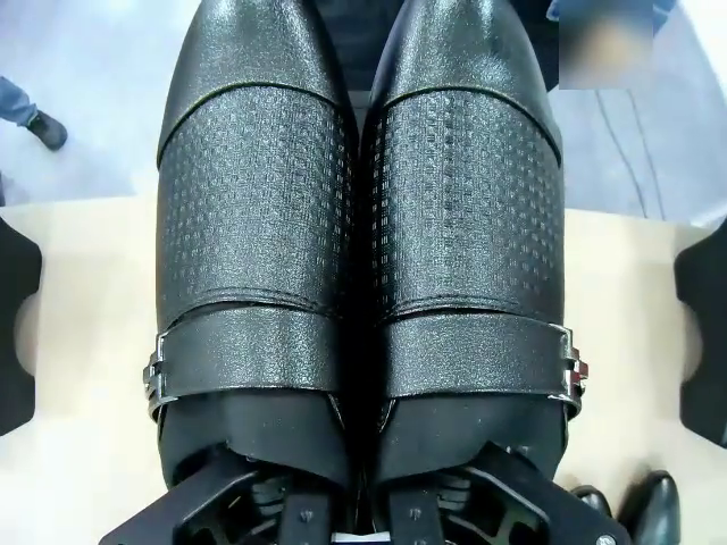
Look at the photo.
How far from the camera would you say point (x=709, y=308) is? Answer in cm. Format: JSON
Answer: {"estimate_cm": 27.3}
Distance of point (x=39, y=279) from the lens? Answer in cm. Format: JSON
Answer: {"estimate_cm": 30.8}
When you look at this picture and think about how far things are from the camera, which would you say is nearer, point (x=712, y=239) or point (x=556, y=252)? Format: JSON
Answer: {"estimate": "point (x=556, y=252)"}
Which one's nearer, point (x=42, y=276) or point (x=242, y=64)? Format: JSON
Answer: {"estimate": "point (x=242, y=64)"}
